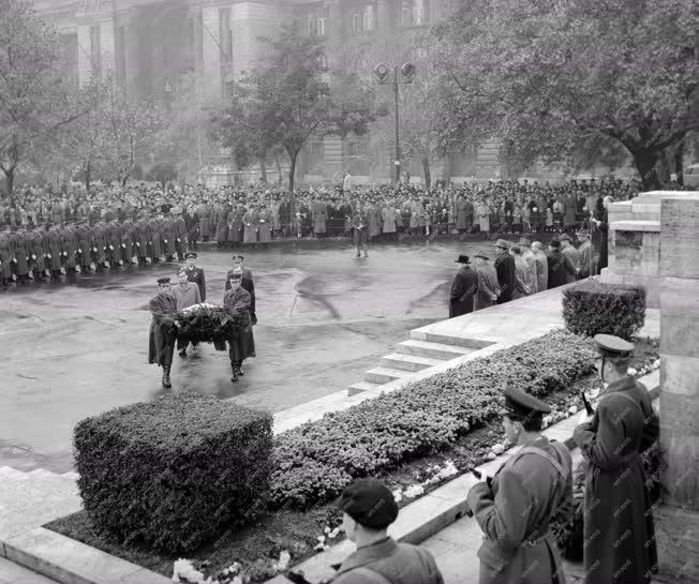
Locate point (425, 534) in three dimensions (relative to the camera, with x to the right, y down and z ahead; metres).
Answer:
(0.54, 1.74, 7.05)

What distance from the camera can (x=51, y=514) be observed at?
24.5ft

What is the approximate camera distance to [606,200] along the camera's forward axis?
25.5 metres

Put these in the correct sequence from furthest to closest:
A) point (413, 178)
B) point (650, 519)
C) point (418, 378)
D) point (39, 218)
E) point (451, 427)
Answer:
point (413, 178) → point (39, 218) → point (418, 378) → point (451, 427) → point (650, 519)

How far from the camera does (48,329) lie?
58.6 ft

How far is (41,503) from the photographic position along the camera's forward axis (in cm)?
784

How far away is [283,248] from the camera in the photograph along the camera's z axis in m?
33.1

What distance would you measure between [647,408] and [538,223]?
29893 mm

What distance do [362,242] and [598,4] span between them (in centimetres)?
942

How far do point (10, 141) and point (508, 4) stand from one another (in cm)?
1759

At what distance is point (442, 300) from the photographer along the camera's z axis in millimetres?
20547

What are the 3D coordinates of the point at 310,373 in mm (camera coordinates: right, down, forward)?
(-556, 1157, 13969)

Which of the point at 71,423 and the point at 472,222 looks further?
the point at 472,222

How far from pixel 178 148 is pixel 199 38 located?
583 inches

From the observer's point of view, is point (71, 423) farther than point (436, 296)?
No

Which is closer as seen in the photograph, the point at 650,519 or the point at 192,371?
the point at 650,519

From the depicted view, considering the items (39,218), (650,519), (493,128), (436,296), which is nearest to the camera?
(650,519)

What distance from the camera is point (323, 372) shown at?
14.0 metres

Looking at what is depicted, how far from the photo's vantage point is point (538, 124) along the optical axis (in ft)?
90.8

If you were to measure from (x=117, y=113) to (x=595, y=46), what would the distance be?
89.7ft

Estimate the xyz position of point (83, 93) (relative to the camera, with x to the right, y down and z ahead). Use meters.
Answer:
(-10.04, -7.47, 37.06)

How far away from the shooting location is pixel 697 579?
6.39m

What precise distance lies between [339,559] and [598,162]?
126 ft
